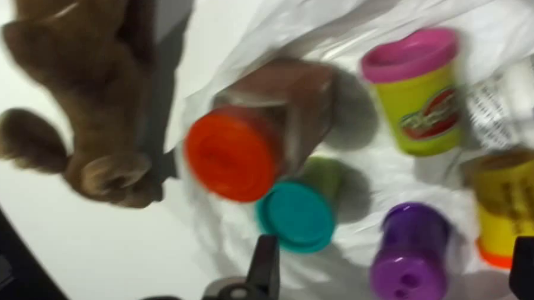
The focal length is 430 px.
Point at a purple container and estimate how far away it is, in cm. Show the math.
Location: (409, 278)
Endpoints: (377, 254), (444, 258)
Size in the image = sqrt((444 - 377)^2 + (258 - 254)^2) = 67 px
True size ≈ 4.0 cm
Depth = focal length * true size / size in the image = 430 * 4.0 / 67 = 25.7 cm
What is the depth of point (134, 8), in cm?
25.9
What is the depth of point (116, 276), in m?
0.455
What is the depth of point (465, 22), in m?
0.223
